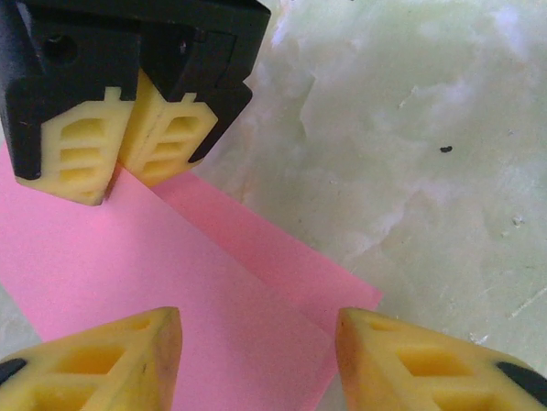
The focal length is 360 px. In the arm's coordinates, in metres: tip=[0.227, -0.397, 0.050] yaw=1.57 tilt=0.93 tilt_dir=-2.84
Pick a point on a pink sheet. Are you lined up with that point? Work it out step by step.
Pink sheet: at (234, 360)
Spot straight below the gripper: (291, 309)
Error right in the picture ≈ -0.021 m
Error up in the picture ≈ -0.016 m
Picture right, in the arm's axes = (cos(yaw), sin(yaw)) = (cos(1.57), sin(1.57)) = (0.001, 1.000)
Picture up, in the arm's axes = (-sin(yaw), cos(yaw)) = (-1.000, 0.001)
Move = error right · picture right + error up · picture up = -0.021 · (0.001, 1.000) + (-0.016) · (-1.000, 0.001) = (0.016, -0.021) m
Goal = tip + move = (0.227, -0.397) + (0.016, -0.021) = (0.243, -0.418) m
Distance to move = √(0.016² + (-0.021)²) = 0.026 m
Lined up (within 0.02 m)? 0.026 ≥ 0.02, so no
